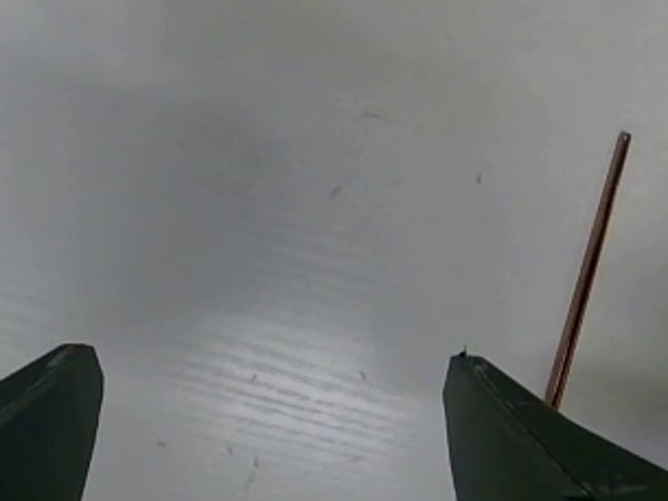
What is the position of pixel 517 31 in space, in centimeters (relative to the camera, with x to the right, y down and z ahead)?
(5.8, -6.9, 27.5)

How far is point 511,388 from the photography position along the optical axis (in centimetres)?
12.2

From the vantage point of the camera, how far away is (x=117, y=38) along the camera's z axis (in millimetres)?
236

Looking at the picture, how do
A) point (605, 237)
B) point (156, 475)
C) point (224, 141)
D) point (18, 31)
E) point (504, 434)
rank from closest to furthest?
point (504, 434), point (18, 31), point (224, 141), point (156, 475), point (605, 237)

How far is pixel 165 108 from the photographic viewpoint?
24.7 centimetres

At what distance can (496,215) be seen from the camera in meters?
0.30

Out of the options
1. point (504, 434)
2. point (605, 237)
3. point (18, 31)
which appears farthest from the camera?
point (605, 237)

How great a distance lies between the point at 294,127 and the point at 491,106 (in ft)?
0.22

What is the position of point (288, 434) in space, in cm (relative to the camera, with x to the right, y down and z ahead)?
(-1.6, 6.5, 30.1)

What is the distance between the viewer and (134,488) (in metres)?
0.29

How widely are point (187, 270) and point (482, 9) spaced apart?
0.12 meters

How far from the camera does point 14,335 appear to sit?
25.5cm

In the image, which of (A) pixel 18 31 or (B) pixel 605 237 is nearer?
(A) pixel 18 31

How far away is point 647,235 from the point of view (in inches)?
12.65

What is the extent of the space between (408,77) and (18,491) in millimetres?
191

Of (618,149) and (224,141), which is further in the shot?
(618,149)

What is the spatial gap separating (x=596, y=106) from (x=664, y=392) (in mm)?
131

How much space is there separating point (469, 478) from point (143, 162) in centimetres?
15.6

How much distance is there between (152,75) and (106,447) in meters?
0.12

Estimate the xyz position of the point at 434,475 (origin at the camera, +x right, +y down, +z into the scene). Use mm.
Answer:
(38, 87, 330)

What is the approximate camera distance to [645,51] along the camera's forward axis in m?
0.29

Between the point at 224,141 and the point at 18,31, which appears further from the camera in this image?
the point at 224,141

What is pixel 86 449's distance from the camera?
0.14 meters
